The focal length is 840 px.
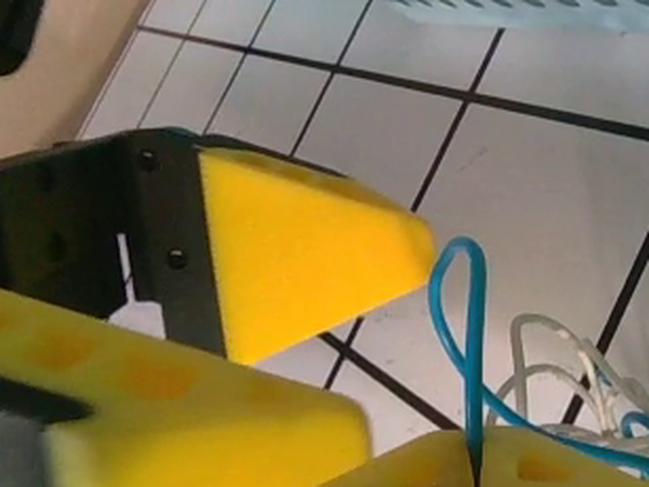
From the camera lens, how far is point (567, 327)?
224 millimetres

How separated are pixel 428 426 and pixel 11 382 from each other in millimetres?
173

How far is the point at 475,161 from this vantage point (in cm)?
27.9

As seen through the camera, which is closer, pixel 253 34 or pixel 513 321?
pixel 513 321

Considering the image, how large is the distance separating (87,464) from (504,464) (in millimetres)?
42

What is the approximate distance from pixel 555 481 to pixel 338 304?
5.34 inches

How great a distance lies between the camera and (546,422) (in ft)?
0.717

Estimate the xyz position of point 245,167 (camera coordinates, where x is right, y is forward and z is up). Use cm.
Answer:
(-1.8, 20.6, 1.9)

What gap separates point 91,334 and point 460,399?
0.508ft

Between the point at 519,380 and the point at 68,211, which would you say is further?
the point at 519,380

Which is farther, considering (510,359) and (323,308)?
(510,359)

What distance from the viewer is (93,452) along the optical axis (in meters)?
0.091

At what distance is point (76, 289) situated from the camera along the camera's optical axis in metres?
0.197

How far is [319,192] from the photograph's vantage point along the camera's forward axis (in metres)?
0.204

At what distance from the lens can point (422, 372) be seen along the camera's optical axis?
0.264m

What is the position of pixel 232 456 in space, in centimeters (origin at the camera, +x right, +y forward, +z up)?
(-1.0, 9.9, -2.4)

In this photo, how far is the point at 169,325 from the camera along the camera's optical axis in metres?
0.224
